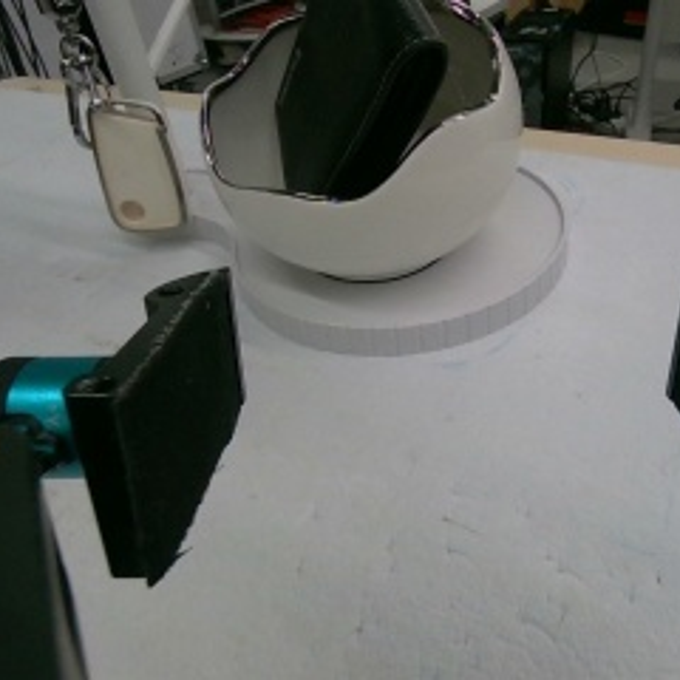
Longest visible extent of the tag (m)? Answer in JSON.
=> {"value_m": 0.06}
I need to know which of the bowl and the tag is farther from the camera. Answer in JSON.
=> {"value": "tag"}
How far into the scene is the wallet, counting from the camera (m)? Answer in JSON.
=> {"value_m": 0.20}
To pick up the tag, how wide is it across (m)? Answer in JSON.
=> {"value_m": 0.04}
